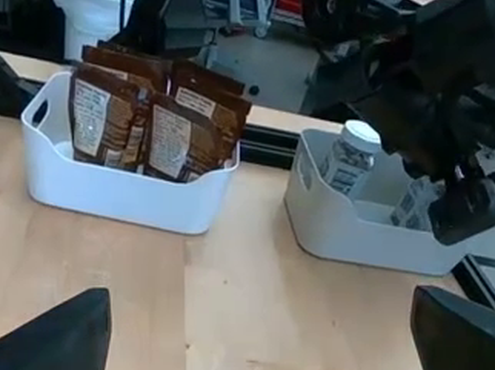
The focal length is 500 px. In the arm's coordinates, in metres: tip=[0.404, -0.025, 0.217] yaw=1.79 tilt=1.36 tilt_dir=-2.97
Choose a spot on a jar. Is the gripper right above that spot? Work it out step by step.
Jar: pixel (348, 165)
Where the gripper would land: below the picture
Offset right in the picture ≈ 0.160 m
Offset up in the picture ≈ 0.376 m
Picture right, in the arm's axes = (cos(yaw), sin(yaw)) = (cos(1.79), sin(1.79)) = (-0.217, 0.976)
Picture up, in the arm's axes = (-sin(yaw), cos(yaw)) = (-0.976, -0.217)
Move = offset right × picture right + offset up × picture up = 0.160 × (-0.217, 0.976) + 0.376 × (-0.976, -0.217) = (-0.402, 0.075) m
Target = tip + move = (0.404, -0.025) + (-0.402, 0.075) = (0.002, 0.050) m
Distance to move = √((-0.402)² + 0.075²) = 0.409 m
Lined up (within 0.02 m)? 0.409 ≥ 0.02, so no
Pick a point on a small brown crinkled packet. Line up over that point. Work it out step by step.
Small brown crinkled packet: pixel (183, 138)
Where the gripper would land: below the picture
Offset right in the picture ≈ -0.012 m
Offset up in the picture ≈ 0.335 m
Picture right, in the arm's axes = (cos(yaw), sin(yaw)) = (cos(1.79), sin(1.79)) = (-0.217, 0.976)
Picture up, in the arm's axes = (-sin(yaw), cos(yaw)) = (-0.976, -0.217)
Move = offset right × picture right + offset up × picture up = -0.012 × (-0.217, 0.976) + 0.335 × (-0.976, -0.217) = (-0.324, -0.084) m
Target = tip + move = (0.404, -0.025) + (-0.324, -0.084) = (0.080, -0.109) m
Distance to move = √((-0.324)² + (-0.084)²) = 0.335 m
Lined up to begin with (within 0.02 m)? 0.335 ≥ 0.02, so no
